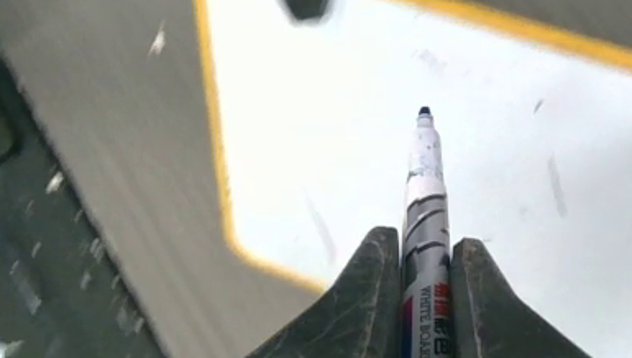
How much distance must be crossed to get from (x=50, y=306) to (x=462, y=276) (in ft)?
1.470

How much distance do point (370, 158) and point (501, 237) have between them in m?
0.070

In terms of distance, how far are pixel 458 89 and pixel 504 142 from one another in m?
0.028

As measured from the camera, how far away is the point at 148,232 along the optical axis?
49.7 centimetres

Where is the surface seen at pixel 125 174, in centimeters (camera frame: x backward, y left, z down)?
(-50.5, 12.4, -0.3)

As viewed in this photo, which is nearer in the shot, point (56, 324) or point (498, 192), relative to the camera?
point (498, 192)

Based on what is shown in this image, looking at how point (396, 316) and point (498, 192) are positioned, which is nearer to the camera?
point (396, 316)

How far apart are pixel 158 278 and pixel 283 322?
0.295ft

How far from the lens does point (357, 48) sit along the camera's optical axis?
0.294 metres

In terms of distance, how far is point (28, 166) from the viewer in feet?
1.724

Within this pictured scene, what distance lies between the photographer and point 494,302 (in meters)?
0.100

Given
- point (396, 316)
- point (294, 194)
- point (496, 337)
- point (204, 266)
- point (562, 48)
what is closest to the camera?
point (496, 337)

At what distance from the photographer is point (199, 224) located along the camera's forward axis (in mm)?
487

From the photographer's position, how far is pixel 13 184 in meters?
0.527

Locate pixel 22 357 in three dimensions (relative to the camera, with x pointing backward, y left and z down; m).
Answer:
(-0.511, 0.190, 0.117)

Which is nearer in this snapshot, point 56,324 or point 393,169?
point 393,169

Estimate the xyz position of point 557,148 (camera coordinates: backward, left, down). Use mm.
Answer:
(-262, -93, -12)

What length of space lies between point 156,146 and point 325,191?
18.7 cm

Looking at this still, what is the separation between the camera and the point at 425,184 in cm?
15.4

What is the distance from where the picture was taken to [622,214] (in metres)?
0.260

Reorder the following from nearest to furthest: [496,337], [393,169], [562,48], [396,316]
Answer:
[496,337] → [396,316] → [562,48] → [393,169]

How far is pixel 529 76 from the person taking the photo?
0.254m
